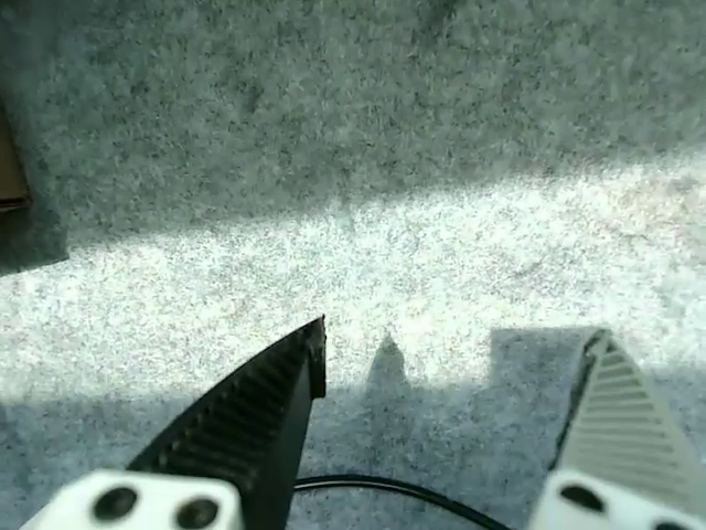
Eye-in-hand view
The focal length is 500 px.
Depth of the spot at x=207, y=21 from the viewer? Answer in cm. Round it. 16 cm.
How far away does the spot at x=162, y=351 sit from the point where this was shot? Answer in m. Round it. 0.18 m.
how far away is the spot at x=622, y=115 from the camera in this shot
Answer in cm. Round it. 15 cm.
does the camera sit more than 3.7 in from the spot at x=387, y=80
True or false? True.
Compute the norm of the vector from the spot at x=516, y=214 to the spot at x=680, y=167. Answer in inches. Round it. 2 in.
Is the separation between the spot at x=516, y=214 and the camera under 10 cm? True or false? False.
